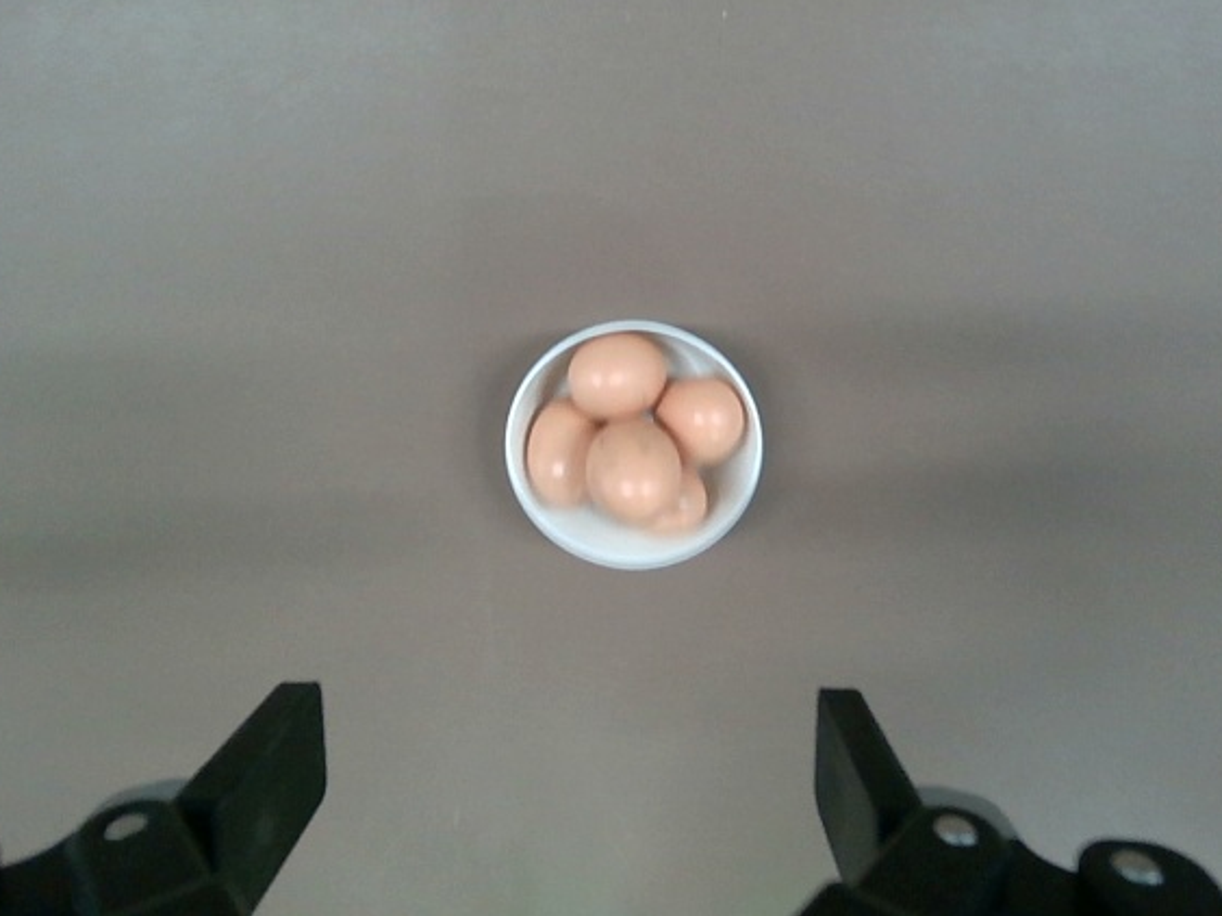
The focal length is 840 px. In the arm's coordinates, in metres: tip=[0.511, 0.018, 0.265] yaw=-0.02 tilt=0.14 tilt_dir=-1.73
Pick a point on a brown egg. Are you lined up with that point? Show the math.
Brown egg: pixel (615, 370)
Spot straight below the gripper: (613, 407)
Error right in the image ~ 0.001 m
Error up in the image ~ 0.016 m
Image right, in the arm's axes = (cos(yaw), sin(yaw)) = (cos(-0.02), sin(-0.02)) = (1.000, -0.020)
Image up, in the arm's axes = (-sin(yaw), cos(yaw)) = (0.020, 1.000)
Move = error right * image right + error up * image up = 0.001 * (1.000, -0.020) + 0.016 * (0.020, 1.000) = (0.001, 0.016) m
New position = tip + move = (0.511, 0.018) + (0.001, 0.016) = (0.512, 0.034) m
Distance to move = sqrt(0.001**2 + 0.016**2) = 0.016 m
Lined up (within 0.02 m)? 0.016 < 0.02, so yes
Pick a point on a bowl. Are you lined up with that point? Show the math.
Bowl: pixel (587, 532)
Spot straight below the gripper: (613, 407)
Error right in the image ~ -0.015 m
Error up in the image ~ -0.067 m
Image right, in the arm's axes = (cos(yaw), sin(yaw)) = (cos(-0.02), sin(-0.02)) = (1.000, -0.020)
Image up, in the arm's axes = (-sin(yaw), cos(yaw)) = (0.020, 1.000)
Move = error right * image right + error up * image up = -0.015 * (1.000, -0.020) + (-0.067) * (0.020, 1.000) = (-0.016, -0.067) m
New position = tip + move = (0.511, 0.018) + (-0.016, -0.067) = (0.495, -0.049) m
Distance to move = sqrt((-0.016)**2 + (-0.067)**2) = 0.069 m
Lined up (within 0.02 m)? 0.069 >= 0.02, so no
